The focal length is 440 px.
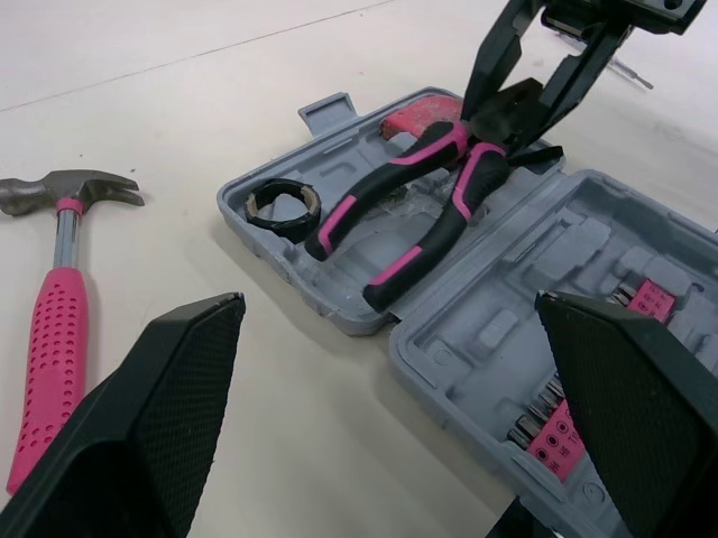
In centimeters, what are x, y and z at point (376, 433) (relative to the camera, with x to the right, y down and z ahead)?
(0.8, 6.5, 17.5)

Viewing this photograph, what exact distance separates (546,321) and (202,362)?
0.074 m

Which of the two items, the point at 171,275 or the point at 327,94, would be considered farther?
the point at 327,94

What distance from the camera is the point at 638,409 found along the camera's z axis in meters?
0.067

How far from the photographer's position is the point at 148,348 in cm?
6.8

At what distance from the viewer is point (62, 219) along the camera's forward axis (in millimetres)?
234

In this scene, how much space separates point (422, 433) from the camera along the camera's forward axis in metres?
0.176

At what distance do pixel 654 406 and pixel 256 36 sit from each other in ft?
1.450

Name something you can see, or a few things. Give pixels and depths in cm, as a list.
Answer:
- red tape measure (421, 112): 29.6 cm

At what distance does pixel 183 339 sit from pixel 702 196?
1.109ft

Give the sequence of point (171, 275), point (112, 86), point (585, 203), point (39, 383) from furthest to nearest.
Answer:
point (112, 86) → point (585, 203) → point (171, 275) → point (39, 383)

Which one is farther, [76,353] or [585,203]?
[585,203]

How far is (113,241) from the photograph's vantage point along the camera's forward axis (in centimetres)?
23.3

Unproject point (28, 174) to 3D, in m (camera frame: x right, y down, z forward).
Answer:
(-0.199, -0.059, 0.263)

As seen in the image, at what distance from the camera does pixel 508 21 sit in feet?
0.745

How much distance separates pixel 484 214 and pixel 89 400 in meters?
0.225

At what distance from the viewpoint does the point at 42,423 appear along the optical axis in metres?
0.163

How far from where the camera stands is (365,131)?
0.948 ft
